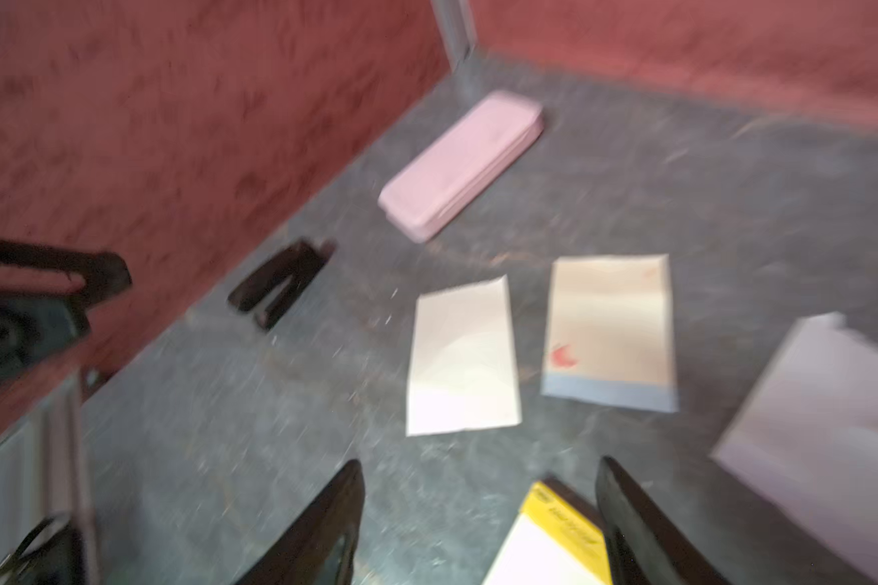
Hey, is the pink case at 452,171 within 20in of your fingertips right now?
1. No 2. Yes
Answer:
2. Yes
